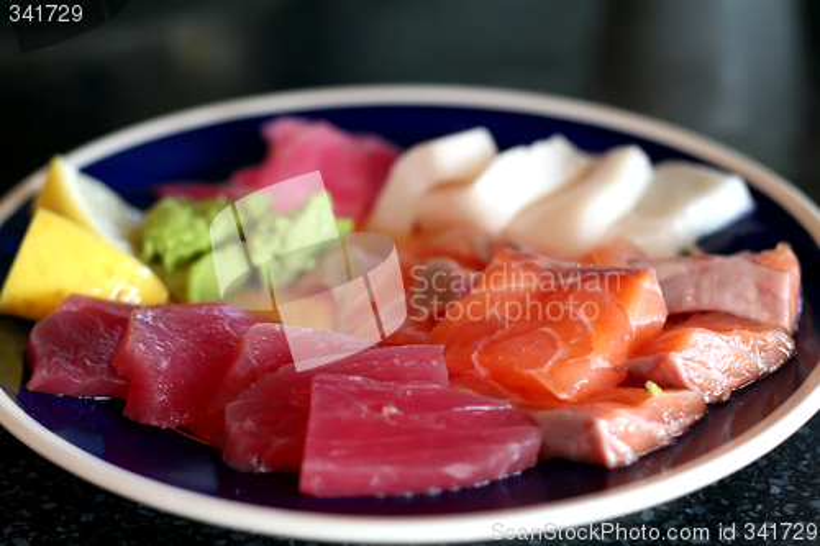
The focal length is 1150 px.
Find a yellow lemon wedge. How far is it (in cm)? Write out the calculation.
Location: (89, 204)
Opposite edges: (46, 177), (136, 235)
Size in the image = sqrt((136 - 46)^2 + (235 - 177)^2) = 107 px
Real size ≈ 3.2 cm
Depth = focal length * real size / size in the image = 1150 * 3.2 / 107 = 34.4 cm
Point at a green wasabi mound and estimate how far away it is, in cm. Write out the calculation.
Location: (197, 251)
Opposite edges: (141, 251), (353, 228)
Size in the image = sqrt((353 - 141)^2 + (251 - 228)^2) = 213 px
Real size ≈ 6.2 cm
Depth = focal length * real size / size in the image = 1150 * 6.2 / 213 = 33.5 cm
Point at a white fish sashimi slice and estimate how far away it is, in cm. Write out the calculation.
Location: (504, 186)
Opposite edges: (419, 223), (583, 153)
Size in the image = sqrt((583 - 419)^2 + (223 - 153)^2) = 178 px
Real size ≈ 5.7 cm
Depth = focal length * real size / size in the image = 1150 * 5.7 / 178 = 36.8 cm
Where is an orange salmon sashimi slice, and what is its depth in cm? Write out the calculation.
Location: (601, 420)
Opposite edges: (453, 384), (689, 427)
Size in the image = sqrt((689 - 453)^2 + (427 - 384)^2) = 240 px
Real size ≈ 5.5 cm
Depth = focal length * real size / size in the image = 1150 * 5.5 / 240 = 26.4 cm
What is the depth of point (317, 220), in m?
0.344
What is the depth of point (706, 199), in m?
0.352
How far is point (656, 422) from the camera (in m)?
0.269
